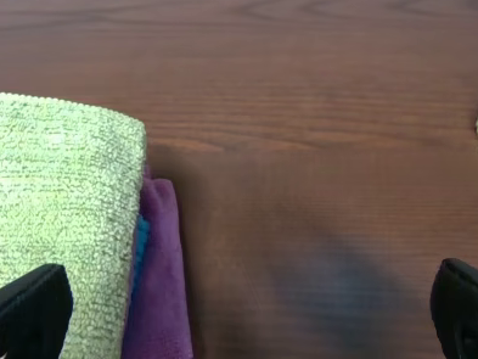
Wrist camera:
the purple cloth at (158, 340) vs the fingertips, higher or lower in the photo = lower
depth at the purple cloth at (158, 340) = 19.9cm
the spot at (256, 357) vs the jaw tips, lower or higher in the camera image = lower
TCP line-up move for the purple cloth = left: 4.3cm, down: 10.6cm
